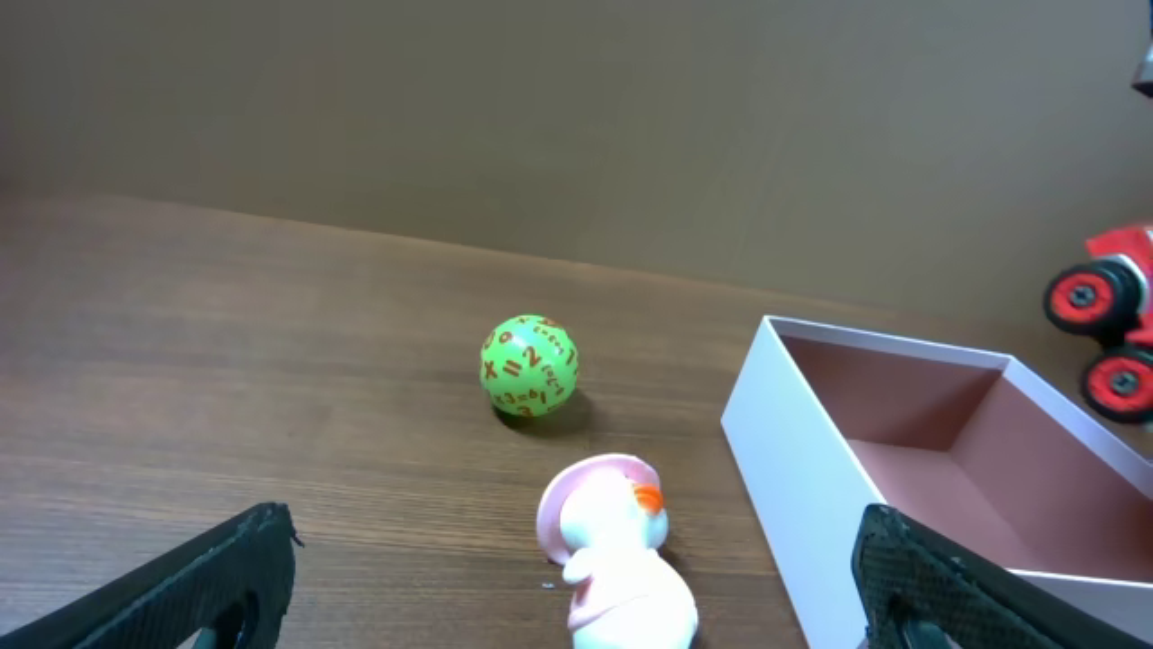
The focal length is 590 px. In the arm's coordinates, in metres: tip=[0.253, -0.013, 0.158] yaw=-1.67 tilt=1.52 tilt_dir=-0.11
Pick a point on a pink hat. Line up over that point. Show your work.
Pink hat: pixel (622, 462)
Going straight down, the gripper lands: below the image
Gap right in the image ~ 0.049 m
Gap up in the image ~ 0.159 m
Image right, in the arm's axes = (cos(yaw), sin(yaw)) = (cos(-1.67), sin(-1.67)) = (-0.099, -0.995)
Image up, in the arm's axes = (-sin(yaw), cos(yaw)) = (0.995, -0.099)
Move = gap right * image right + gap up * image up = 0.049 * (-0.099, -0.995) + 0.159 * (0.995, -0.099) = (0.153, -0.064) m
Target = tip + move = (0.253, -0.013) + (0.153, -0.064) = (0.406, -0.077) m
Length of the move = sqrt(0.153**2 + (-0.064)**2) = 0.166 m
Lined up already (within 0.02 m)? 0.166 >= 0.02, so no
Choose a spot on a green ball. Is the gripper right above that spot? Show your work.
Green ball: pixel (530, 359)
Going straight down, the gripper lands: below the image
Gap right in the image ~ -0.005 m
Gap up in the image ~ 0.231 m
Image right, in the arm's axes = (cos(yaw), sin(yaw)) = (cos(-1.67), sin(-1.67)) = (-0.099, -0.995)
Image up, in the arm's axes = (-sin(yaw), cos(yaw)) = (0.995, -0.099)
Move = gap right * image right + gap up * image up = -0.005 * (-0.099, -0.995) + 0.231 * (0.995, -0.099) = (0.230, -0.018) m
Target = tip + move = (0.253, -0.013) + (0.230, -0.018) = (0.483, -0.031) m
Length of the move = sqrt(0.230**2 + (-0.018)**2) = 0.231 m
Lined up (within 0.02 m)? 0.231 >= 0.02, so no
